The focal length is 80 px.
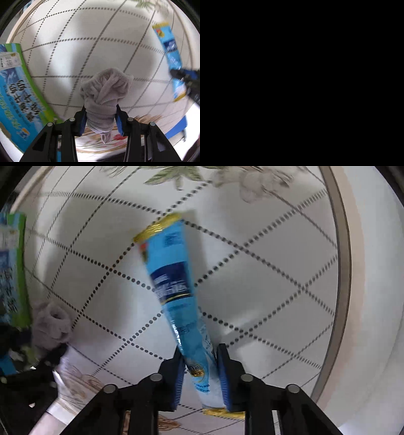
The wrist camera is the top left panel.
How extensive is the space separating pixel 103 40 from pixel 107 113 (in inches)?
3.26

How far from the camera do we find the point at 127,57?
0.234 ft

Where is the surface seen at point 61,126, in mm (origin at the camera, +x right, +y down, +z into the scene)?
(-45, 49, 70)

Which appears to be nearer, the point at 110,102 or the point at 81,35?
the point at 81,35

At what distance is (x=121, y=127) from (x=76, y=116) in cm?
5.4

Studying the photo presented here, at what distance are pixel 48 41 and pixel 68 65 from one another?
38 millimetres

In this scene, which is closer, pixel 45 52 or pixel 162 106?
pixel 45 52

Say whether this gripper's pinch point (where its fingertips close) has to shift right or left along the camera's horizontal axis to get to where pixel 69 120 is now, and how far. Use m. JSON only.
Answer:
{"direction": "left", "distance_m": 0.034}

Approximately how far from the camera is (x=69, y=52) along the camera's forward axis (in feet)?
0.22

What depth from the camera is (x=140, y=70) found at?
3.00 inches

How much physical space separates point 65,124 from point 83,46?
82 millimetres

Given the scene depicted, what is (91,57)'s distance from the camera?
0.07 m

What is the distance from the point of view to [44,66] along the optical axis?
0.228 feet

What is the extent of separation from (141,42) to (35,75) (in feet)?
0.43

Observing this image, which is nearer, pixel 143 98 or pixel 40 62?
pixel 40 62

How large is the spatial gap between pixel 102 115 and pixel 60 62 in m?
0.08

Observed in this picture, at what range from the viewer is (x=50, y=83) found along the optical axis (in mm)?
78

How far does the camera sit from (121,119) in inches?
3.10

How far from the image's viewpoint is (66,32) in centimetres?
5.8

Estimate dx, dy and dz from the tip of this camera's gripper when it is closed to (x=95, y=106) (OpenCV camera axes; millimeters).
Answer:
(-5, -8, -38)

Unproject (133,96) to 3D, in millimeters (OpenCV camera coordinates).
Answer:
(41, 14, 88)

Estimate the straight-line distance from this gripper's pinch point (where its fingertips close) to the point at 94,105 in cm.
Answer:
4.0

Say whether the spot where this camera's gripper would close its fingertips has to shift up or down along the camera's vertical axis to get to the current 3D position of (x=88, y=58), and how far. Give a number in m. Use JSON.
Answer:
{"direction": "up", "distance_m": 0.060}

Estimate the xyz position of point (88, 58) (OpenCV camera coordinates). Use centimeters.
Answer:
(-1.2, -2.6, 7.1)

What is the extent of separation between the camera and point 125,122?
0.07 m
